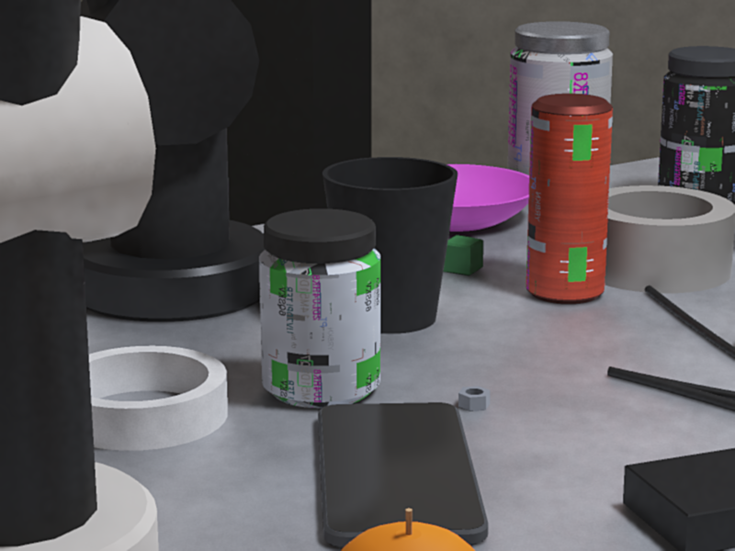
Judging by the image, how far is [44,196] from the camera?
64.2cm

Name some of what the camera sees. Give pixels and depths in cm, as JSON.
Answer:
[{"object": "cube", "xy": [464, 255], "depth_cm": 115.2}, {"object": "jar", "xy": [699, 121], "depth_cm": 124.3}]

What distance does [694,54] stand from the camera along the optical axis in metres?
1.250

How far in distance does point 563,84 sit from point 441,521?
0.608 metres

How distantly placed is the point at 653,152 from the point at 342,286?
9.338 feet

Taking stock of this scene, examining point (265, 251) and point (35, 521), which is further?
point (265, 251)

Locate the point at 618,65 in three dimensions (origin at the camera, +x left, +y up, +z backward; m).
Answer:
(-0.554, 0.463, -3.618)

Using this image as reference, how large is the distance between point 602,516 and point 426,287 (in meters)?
0.279

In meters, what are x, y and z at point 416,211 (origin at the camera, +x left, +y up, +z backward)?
(-0.030, 0.039, -1.009)

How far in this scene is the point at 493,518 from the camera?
79.0cm

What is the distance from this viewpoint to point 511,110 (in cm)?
134.2

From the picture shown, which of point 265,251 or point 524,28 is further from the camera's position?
point 524,28

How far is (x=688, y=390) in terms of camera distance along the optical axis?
0.935 m

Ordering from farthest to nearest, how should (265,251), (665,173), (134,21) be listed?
(665,173) → (134,21) → (265,251)

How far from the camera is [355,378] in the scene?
0.919 metres

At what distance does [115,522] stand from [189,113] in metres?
0.388

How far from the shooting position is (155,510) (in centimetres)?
72.8

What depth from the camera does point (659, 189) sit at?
119.5cm
